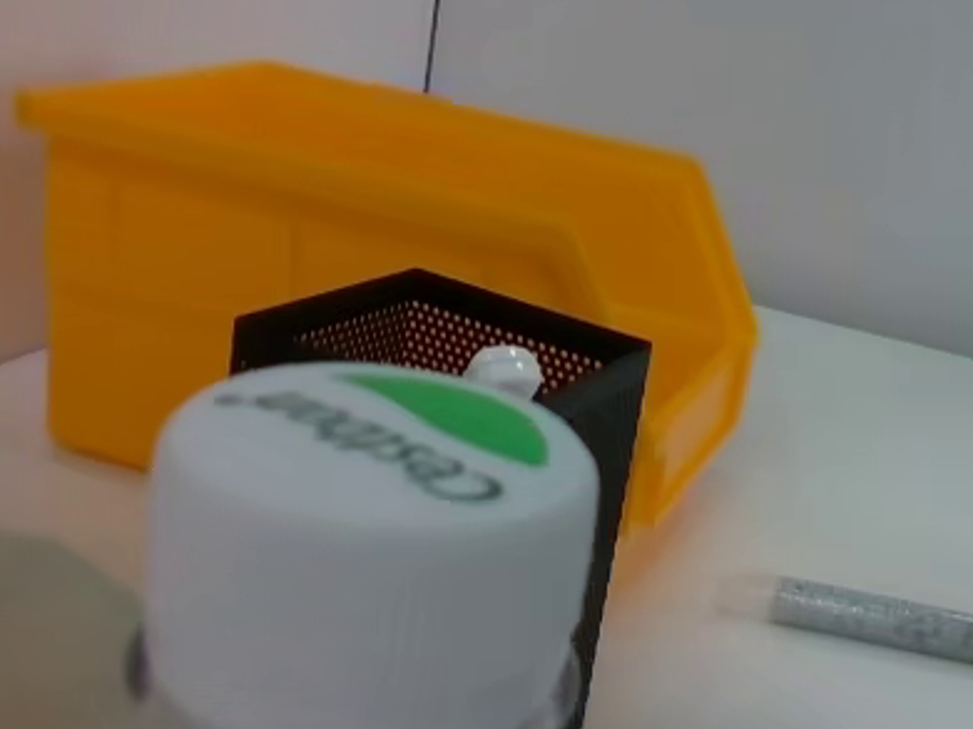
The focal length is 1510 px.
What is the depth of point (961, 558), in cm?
54.3
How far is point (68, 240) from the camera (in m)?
0.47
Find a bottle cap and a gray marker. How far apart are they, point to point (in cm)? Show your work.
Bottle cap: at (374, 528), depth ≈ 9.8 cm
Gray marker: at (800, 603), depth ≈ 46.7 cm
Difference across the image ≈ 9.6 cm
Depth difference = 46.7 - 9.8 = 36.9 cm
Total distance = √(difference across the image² + depth difference²) = √(9.6² + 36.9²) = 38.1 cm
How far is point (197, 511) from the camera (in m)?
0.10
